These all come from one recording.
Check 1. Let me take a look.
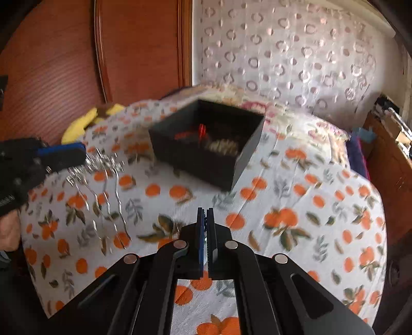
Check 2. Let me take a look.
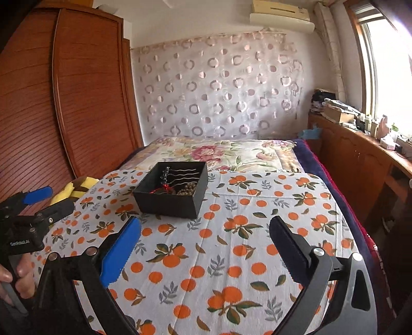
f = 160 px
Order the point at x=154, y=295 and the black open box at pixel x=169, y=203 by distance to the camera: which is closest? The point at x=154, y=295.
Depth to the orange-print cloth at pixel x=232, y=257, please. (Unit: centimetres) 20.9cm.
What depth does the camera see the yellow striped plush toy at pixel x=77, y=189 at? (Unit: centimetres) 52.4cm.
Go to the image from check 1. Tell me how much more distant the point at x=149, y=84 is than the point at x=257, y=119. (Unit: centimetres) 71.1cm.
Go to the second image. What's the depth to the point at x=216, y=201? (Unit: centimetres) 32.6cm.
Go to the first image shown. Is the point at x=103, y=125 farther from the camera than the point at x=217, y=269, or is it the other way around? The point at x=103, y=125.
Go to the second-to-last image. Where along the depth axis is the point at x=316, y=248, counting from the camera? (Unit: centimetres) 13.6cm.
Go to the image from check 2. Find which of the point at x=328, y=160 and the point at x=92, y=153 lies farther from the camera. The point at x=328, y=160.
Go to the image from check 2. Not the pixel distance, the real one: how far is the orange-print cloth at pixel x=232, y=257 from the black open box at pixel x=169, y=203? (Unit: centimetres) 14.4cm.
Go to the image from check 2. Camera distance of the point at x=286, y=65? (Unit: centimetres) 149.6cm.
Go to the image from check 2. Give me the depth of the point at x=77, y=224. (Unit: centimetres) 28.0cm.
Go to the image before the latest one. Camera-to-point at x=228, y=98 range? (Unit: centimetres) 110.9cm.
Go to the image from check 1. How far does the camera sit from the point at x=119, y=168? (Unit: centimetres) 22.5cm.
